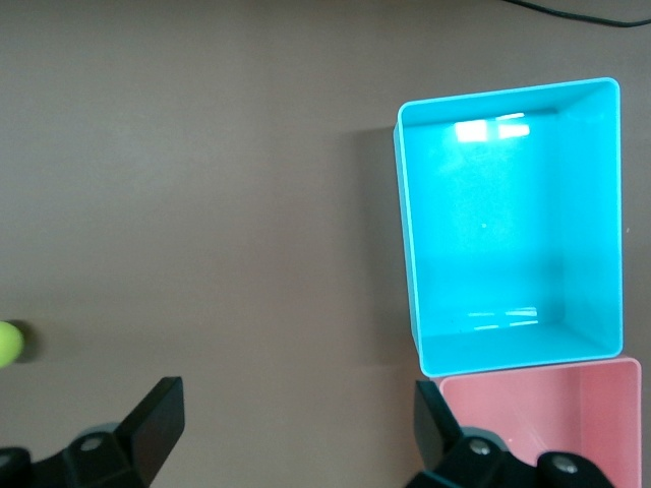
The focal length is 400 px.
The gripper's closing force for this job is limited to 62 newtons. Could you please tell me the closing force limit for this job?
The closing force limit is 62 newtons.
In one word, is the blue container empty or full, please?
Empty
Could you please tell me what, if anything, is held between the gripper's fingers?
Nothing is held between the gripper's fingers.
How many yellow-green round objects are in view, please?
There is one yellow-green round object in view.
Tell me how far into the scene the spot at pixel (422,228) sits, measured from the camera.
0.548 m
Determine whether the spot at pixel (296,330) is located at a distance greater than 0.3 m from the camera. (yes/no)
yes
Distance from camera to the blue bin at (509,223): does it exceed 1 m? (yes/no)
no
